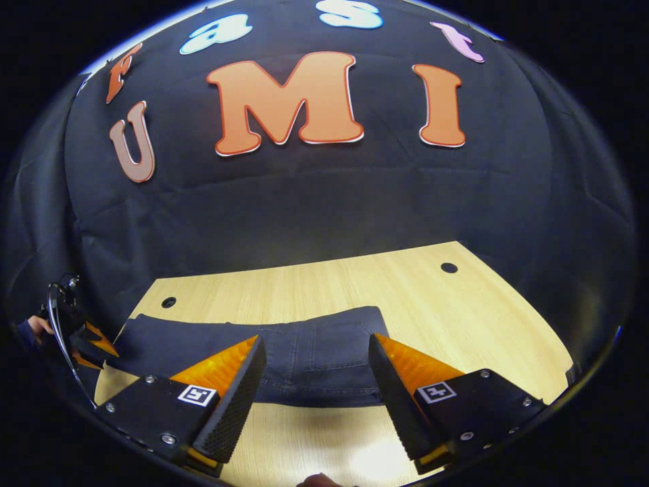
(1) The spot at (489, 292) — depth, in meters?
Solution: 0.447 m.
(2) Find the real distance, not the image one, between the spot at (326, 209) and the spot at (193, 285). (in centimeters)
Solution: 50.1 cm.
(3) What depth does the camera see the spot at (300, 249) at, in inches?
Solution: 25.2 in.
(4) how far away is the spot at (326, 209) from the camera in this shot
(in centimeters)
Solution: 56.9 cm.
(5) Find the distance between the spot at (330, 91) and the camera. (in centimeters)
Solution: 38.0 cm.
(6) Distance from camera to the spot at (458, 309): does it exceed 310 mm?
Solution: Yes.
